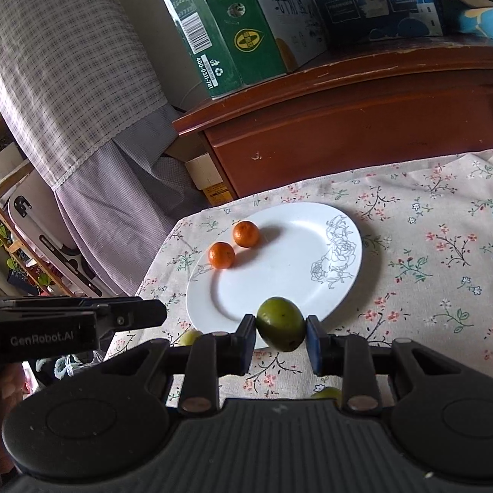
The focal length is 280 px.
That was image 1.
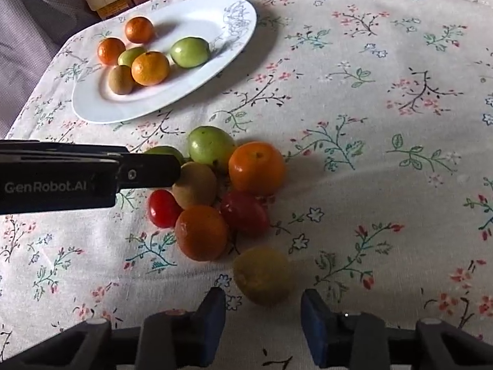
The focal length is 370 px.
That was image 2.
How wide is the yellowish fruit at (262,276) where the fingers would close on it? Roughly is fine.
3 centimeters
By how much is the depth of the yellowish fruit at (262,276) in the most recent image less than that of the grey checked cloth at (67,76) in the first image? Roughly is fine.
20 centimeters
